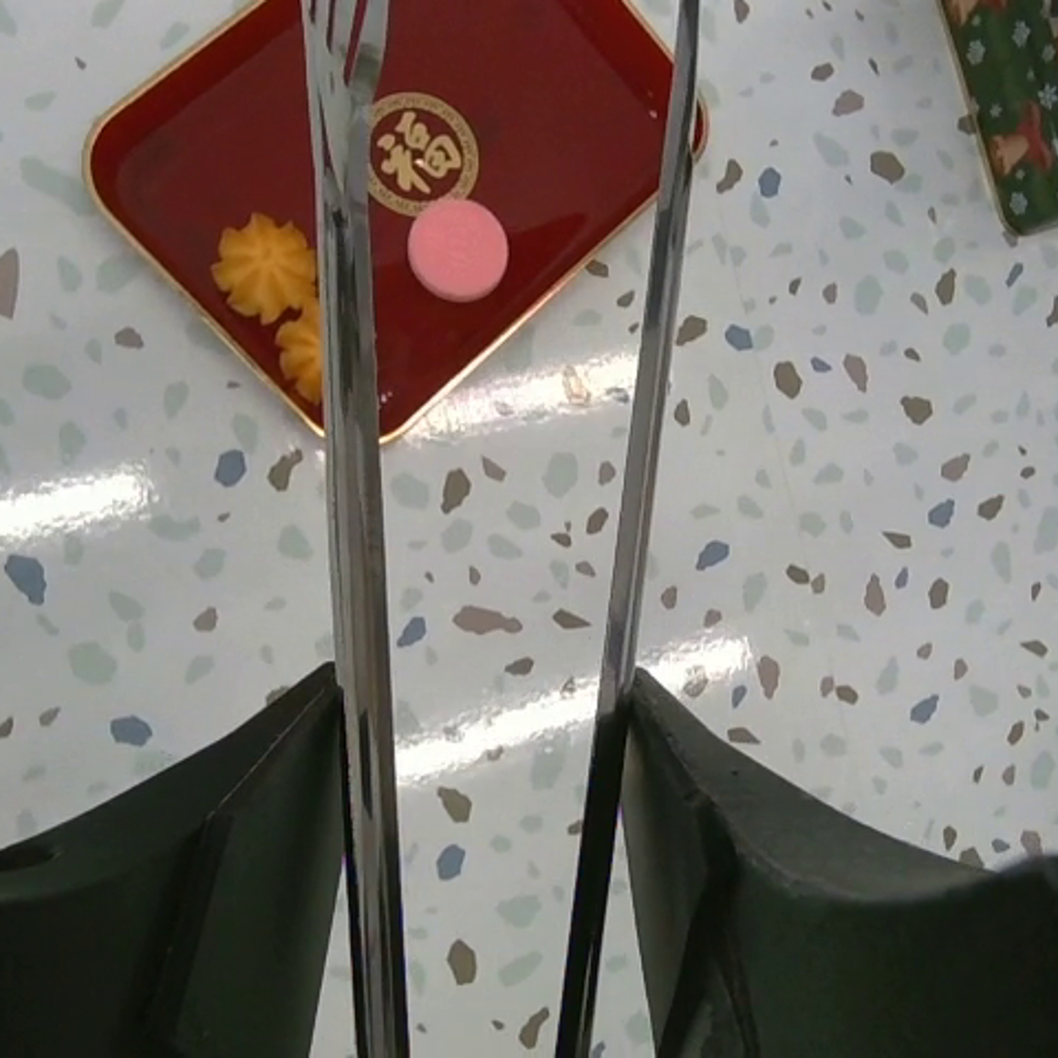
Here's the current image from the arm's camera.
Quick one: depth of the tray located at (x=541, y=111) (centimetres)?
39.4 centimetres
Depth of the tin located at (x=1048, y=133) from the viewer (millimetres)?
423 millimetres
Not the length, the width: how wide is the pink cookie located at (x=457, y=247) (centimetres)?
4.4 centimetres
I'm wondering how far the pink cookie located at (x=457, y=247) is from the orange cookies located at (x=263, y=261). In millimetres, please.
83 millimetres
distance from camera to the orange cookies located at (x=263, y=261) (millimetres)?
348 millimetres
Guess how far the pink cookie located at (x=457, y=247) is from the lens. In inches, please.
14.8 inches
